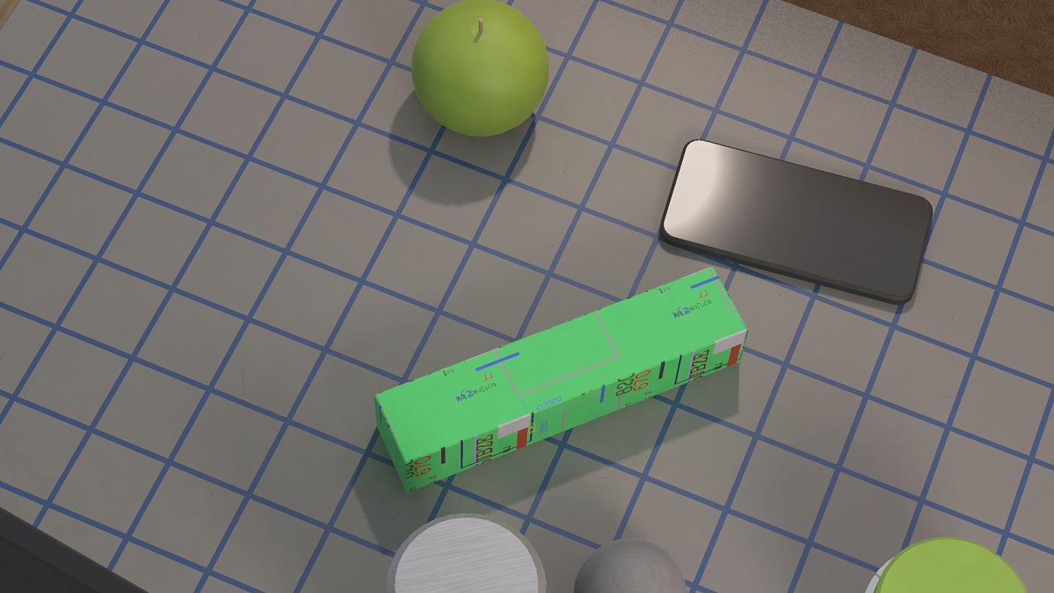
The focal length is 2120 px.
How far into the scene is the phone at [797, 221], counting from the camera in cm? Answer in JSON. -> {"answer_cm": 119.2}
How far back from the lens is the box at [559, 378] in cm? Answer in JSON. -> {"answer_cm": 110.6}
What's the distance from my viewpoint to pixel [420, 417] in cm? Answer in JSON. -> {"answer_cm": 109.3}
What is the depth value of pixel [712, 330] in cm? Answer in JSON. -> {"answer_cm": 112.2}
